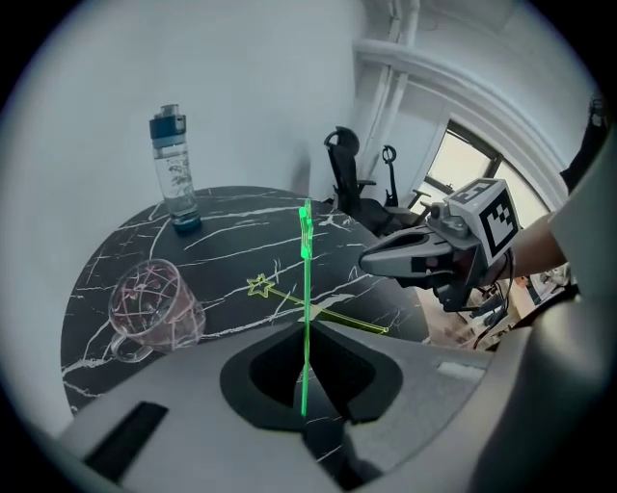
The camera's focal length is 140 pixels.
the round black marble table at (242,217) depth (from camera): 35.9 centimetres
depth reading for pixel (229,196): 42.7 centimetres
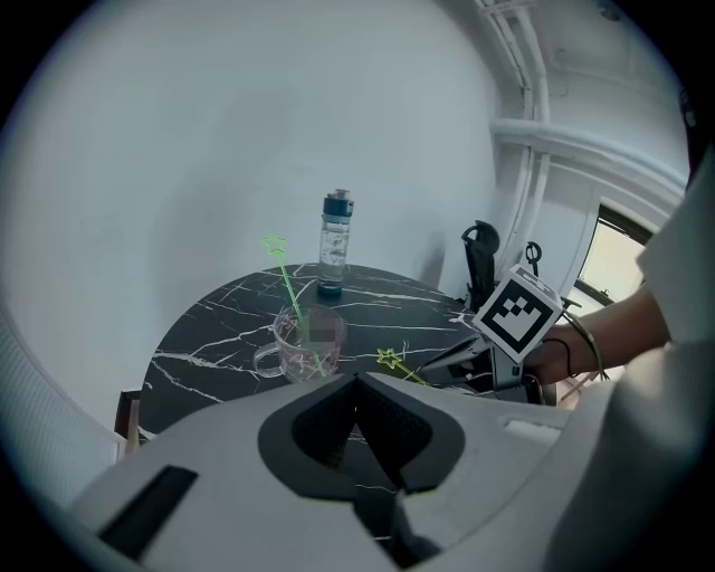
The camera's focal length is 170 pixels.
pixel (408,173) depth (from camera): 78.1 centimetres
depth reading for pixel (299,401): 6.4 centimetres
